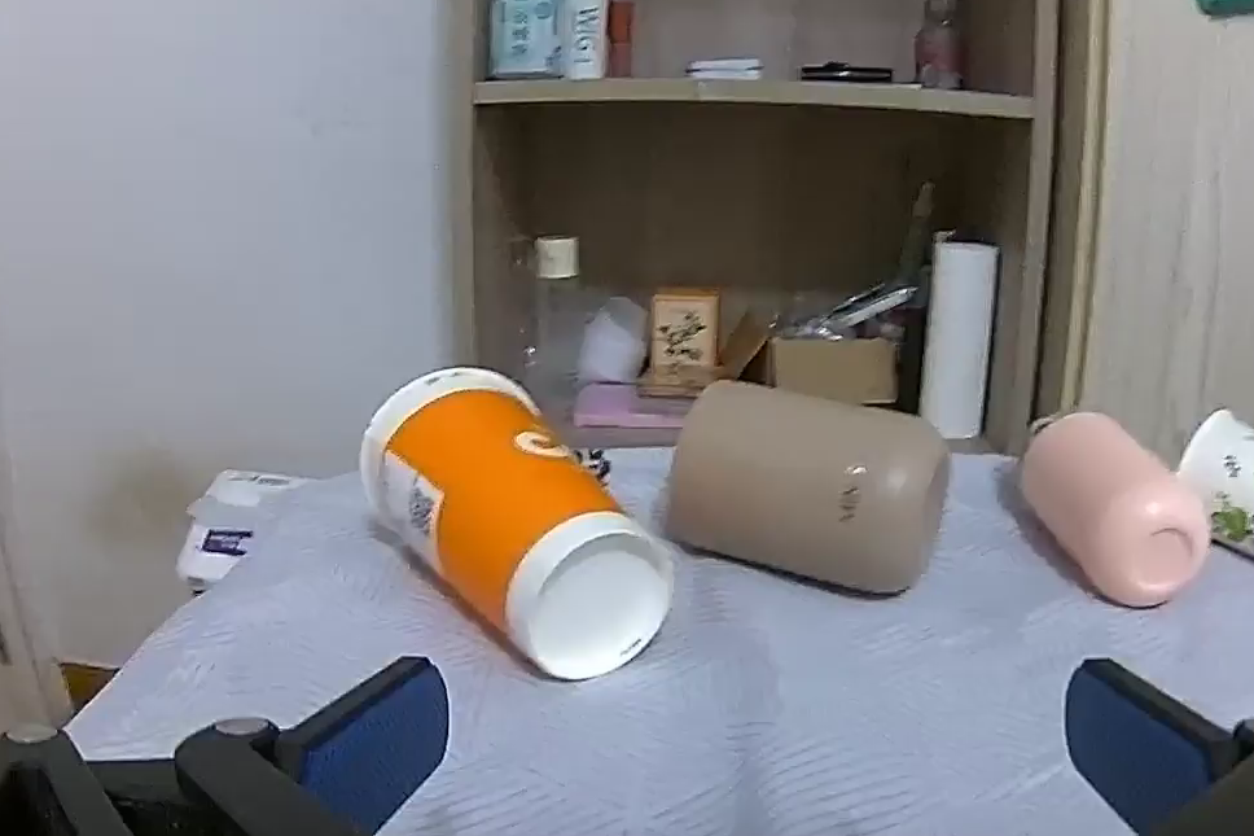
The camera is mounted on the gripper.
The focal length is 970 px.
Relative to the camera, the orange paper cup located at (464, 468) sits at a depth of 350 millimetres.
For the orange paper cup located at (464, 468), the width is 67 millimetres.
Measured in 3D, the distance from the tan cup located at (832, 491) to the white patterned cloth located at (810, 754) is 116 millimetres.
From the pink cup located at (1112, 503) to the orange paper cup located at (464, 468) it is 260 millimetres.
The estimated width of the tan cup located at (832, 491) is 72 millimetres.
